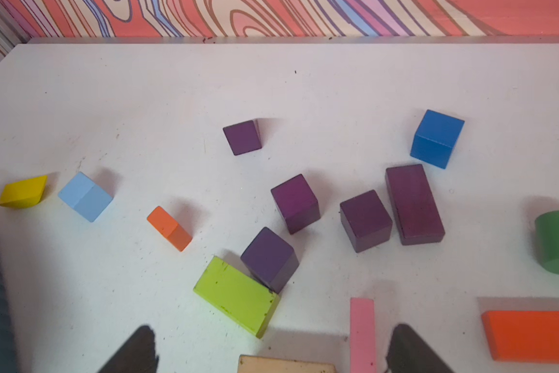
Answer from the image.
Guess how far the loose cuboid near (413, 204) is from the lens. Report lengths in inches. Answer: 10.0 in
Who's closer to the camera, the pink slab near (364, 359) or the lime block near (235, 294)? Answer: the pink slab
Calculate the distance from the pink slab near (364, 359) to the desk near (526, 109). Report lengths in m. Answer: 0.259 m
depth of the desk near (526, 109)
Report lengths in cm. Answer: 29.9 cm
